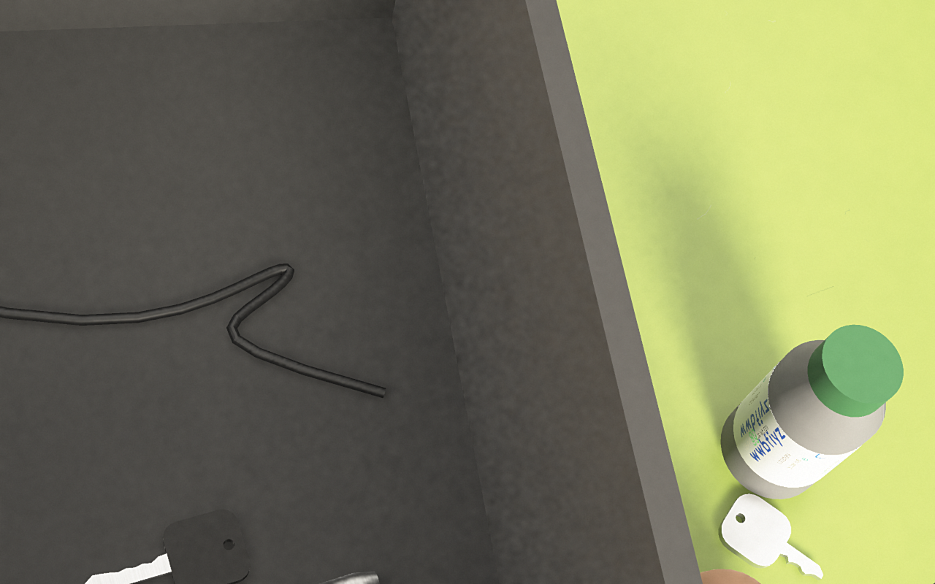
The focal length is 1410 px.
Give me the range from the camera to the key at (193, 554). Measure in m. -> 0.500
how far is the key at (193, 554) from the bottle at (811, 412) in real life
Measure in m. -> 0.225
What's the distance from my viewpoint to the spot at (302, 46) in m? -> 0.609
